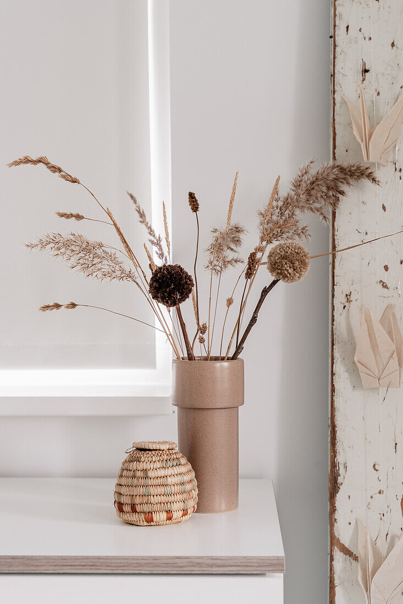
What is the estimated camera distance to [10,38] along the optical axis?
1.19m

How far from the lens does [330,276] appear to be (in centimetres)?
109

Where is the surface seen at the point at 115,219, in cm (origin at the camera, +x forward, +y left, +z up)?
(118, 19, 18)

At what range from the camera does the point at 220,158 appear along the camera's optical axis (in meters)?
1.16

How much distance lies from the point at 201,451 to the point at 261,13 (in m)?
0.90

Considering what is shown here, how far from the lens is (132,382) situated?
1191mm

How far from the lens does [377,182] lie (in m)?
1.04

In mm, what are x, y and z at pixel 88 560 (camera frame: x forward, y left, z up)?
(759, 157, -360)

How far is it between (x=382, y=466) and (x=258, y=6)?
97 cm

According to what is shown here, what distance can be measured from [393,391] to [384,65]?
641 mm

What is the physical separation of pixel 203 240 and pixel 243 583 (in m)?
0.66

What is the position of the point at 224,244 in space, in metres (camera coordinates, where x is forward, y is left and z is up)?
(1.01, -0.04, 0.11)

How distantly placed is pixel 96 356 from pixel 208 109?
0.58 metres

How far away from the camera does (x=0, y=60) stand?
3.91 feet

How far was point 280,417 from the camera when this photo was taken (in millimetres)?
1156

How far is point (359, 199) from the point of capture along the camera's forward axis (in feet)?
3.53

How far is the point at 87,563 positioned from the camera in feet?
2.49

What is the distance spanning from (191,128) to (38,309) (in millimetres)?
515
